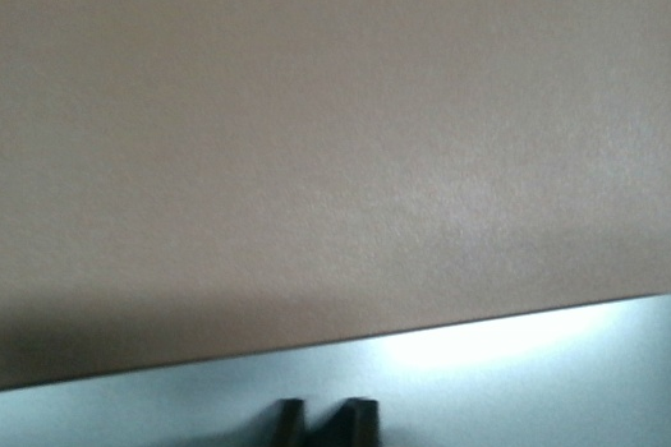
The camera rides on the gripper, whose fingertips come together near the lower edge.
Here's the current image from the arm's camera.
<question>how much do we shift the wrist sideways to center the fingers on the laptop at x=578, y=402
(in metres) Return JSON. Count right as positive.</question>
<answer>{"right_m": 0.090}</answer>
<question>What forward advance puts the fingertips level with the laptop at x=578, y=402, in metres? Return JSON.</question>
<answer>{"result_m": 0.018}</answer>
